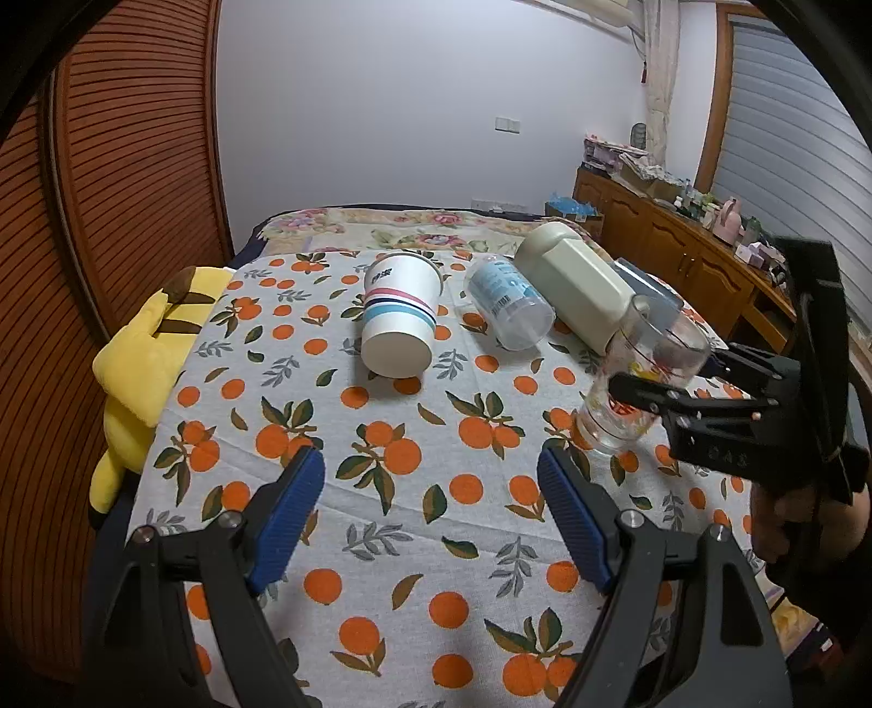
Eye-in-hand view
What width must the gripper clear to close on the striped paper cup at [400, 322]?
Options: 5.4 centimeters | 10.1 centimeters
5.4 centimeters
Out of the orange-print tablecloth at [413, 490] and the yellow plush toy at [142, 371], which is closer in?
Options: the yellow plush toy | the orange-print tablecloth
the orange-print tablecloth
Guess how far the cream container at [577, 284] is from the lens.
Options: 28.8 centimeters | 14.6 centimeters | 7.4 centimeters
28.8 centimeters
